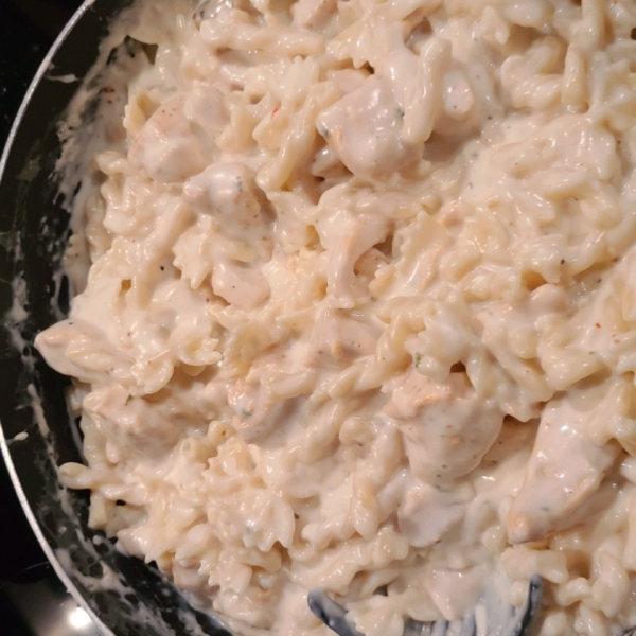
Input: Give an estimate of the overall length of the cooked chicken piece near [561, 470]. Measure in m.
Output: 0.052 meters
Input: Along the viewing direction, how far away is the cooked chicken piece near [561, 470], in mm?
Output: 324 millimeters
